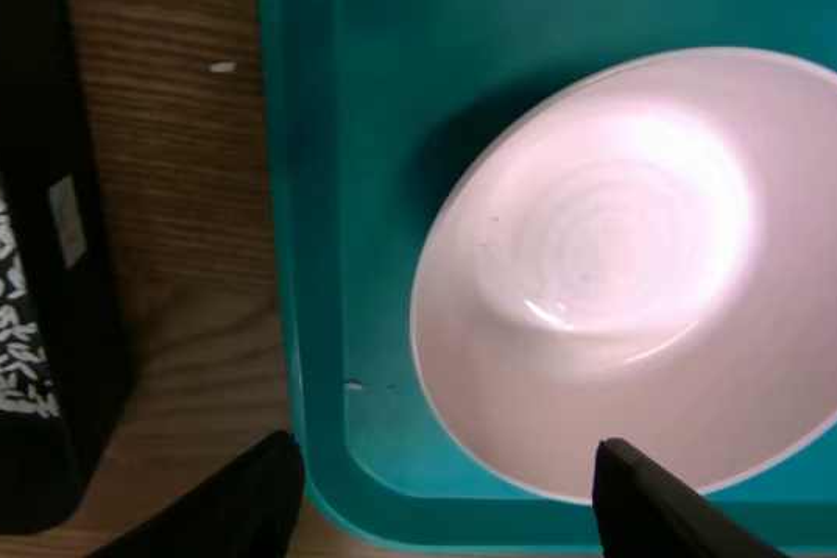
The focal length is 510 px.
**Up or down relative to the camera picture to get the arm pointing at the tray at column 406, row 75?**
up

**Is the target, the tray at column 406, row 75, left or right of where the fingers are?**
left

**Forward gap along the tool axis between gripper tips and the white bowl at column 675, row 262?**
7.7 centimeters

**Relative to where the hand is now, is the white bowl at column 675, row 262 left or right?**
right

**Along the gripper's forward direction, how far do the fingertips have left to the tray at column 406, row 75?**
8.0 centimeters

